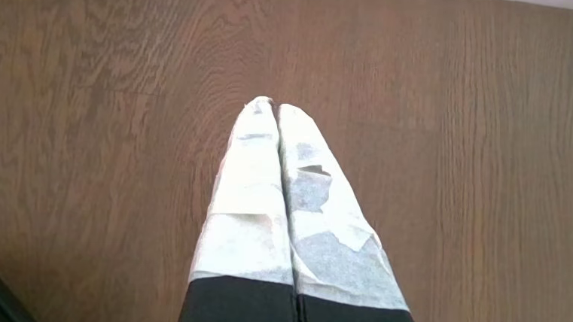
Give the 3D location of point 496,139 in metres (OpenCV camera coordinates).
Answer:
(0.313, -0.033, 0.763)

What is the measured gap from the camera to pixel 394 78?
29.42 inches

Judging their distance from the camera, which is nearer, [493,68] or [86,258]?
[86,258]

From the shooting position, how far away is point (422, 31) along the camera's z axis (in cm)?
76.3

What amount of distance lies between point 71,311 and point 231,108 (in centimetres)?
35.8

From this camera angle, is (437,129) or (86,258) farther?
(437,129)

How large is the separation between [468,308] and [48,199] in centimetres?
61.5

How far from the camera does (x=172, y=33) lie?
2.289ft

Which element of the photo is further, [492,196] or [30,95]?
[492,196]

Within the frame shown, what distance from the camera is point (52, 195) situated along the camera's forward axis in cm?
64.1

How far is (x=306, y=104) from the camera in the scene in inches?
28.16

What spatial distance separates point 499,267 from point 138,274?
1.698 feet

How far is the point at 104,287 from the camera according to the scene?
2.098ft

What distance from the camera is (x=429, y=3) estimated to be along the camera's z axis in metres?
0.770

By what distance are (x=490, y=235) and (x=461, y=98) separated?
20.7cm

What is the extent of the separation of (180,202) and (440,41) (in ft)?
1.527

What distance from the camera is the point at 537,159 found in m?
0.770

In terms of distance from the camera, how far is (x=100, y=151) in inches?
25.99

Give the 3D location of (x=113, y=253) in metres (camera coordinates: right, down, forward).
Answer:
(-0.240, 0.129, 0.648)

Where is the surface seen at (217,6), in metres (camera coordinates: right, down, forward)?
(-0.104, -0.234, 0.714)

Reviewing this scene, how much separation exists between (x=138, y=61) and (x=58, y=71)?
0.118 meters
